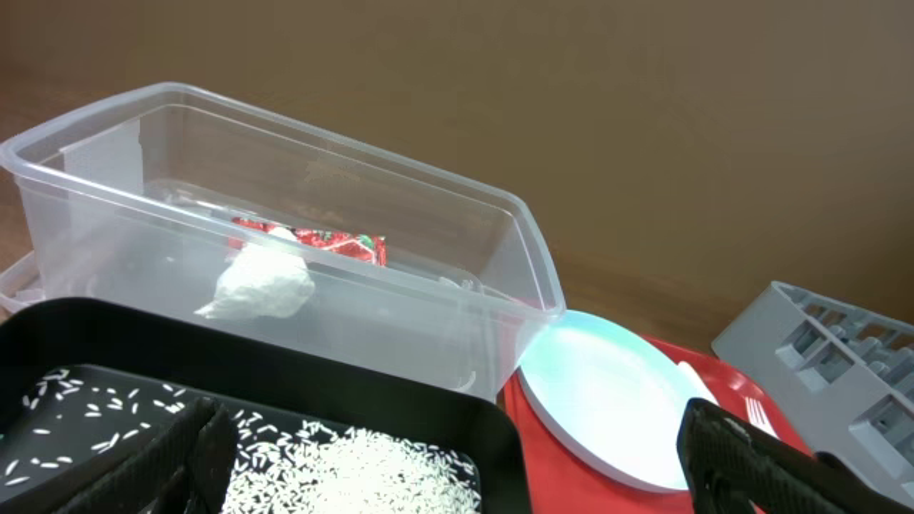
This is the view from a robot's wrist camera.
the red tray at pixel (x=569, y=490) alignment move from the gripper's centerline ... Right: 7.3 centimetres; down: 19.6 centimetres.
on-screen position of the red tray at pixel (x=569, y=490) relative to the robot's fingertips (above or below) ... Below.
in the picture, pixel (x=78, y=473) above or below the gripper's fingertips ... Below.
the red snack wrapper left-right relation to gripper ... Left.
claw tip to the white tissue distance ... 19.5 centimetres.
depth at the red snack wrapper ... 41.9 centimetres.
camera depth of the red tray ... 30.0 centimetres.
